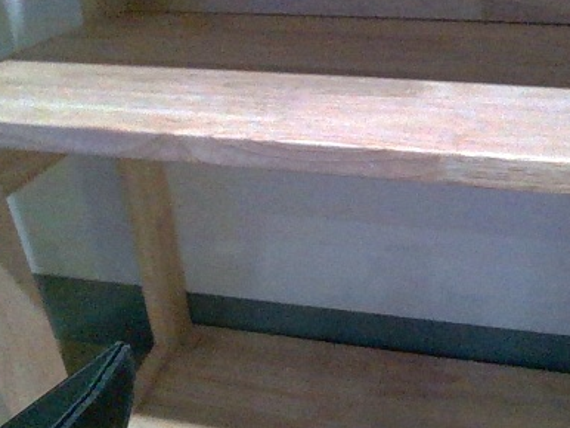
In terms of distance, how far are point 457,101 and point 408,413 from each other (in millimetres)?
430

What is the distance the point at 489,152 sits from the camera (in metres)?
0.268

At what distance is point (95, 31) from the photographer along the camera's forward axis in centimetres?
51.4

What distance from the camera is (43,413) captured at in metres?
0.081

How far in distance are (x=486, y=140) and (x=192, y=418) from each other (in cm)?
51.0

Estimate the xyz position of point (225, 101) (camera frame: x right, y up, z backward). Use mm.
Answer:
(-34, 65, -347)

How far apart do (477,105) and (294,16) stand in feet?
0.846

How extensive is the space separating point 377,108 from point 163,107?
0.398 ft

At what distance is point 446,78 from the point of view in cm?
36.8

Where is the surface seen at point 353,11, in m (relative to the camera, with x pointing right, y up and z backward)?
(0.062, 0.180, -0.524)

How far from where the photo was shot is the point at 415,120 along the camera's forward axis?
30.8 centimetres

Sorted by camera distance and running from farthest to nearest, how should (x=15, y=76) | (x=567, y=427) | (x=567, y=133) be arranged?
(x=567, y=427) > (x=15, y=76) > (x=567, y=133)

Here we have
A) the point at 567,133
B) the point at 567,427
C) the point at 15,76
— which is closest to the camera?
the point at 567,133

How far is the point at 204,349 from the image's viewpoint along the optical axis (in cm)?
76.0

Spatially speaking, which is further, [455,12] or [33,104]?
[455,12]

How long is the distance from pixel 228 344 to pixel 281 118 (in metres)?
0.501

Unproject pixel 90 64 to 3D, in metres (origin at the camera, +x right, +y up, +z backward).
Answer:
(-0.135, 0.105, -0.427)

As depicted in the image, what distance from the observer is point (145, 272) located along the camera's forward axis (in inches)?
27.73

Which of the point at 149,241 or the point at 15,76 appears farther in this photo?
the point at 149,241

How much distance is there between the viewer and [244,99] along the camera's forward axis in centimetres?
34.8

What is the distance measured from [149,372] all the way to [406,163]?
0.539 m

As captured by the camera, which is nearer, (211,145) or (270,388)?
(211,145)

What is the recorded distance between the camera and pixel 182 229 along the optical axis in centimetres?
73.8
